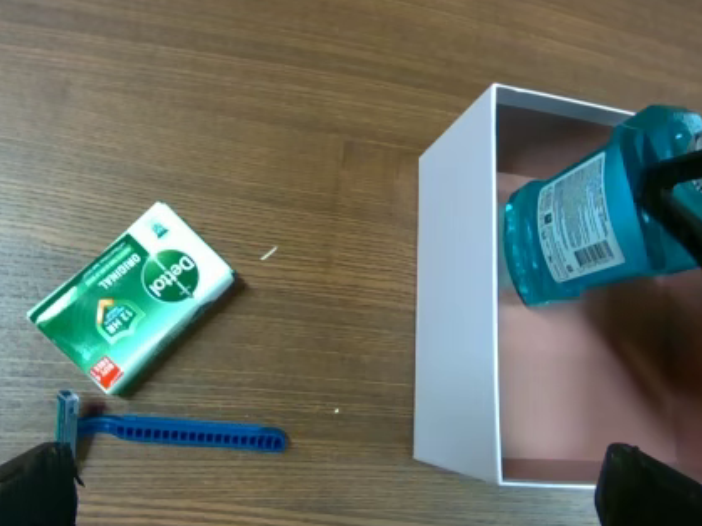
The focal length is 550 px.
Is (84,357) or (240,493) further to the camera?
(240,493)

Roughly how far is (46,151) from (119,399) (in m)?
0.14

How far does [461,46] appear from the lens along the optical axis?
391mm

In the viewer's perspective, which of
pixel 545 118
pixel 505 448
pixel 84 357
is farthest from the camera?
pixel 505 448

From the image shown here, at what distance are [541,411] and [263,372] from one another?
175 mm

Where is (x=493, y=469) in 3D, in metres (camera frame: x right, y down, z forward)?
(0.060, 0.088, 0.230)

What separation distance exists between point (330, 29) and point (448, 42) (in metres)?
0.09

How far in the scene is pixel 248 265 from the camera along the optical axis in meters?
0.31

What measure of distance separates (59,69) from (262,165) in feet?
0.42

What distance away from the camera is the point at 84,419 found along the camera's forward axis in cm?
26.8

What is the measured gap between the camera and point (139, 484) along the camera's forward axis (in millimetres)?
270

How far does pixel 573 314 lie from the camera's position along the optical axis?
1.190 ft

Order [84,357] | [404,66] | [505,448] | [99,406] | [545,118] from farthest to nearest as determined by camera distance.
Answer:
[404,66], [505,448], [545,118], [99,406], [84,357]

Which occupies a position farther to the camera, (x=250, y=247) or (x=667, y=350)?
(x=667, y=350)

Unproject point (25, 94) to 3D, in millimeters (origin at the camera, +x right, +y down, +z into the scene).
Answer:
(-182, -94, 301)

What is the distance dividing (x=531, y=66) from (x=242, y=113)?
218 mm

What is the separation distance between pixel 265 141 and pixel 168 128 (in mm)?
57

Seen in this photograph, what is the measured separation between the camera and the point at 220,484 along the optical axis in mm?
281

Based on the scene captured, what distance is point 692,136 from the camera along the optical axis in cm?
23.1

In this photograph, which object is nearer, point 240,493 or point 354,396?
point 240,493

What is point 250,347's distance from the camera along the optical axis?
0.990 ft

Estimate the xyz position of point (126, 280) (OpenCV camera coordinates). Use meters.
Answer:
(-0.111, 0.009, 0.265)

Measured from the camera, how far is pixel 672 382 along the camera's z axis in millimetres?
369
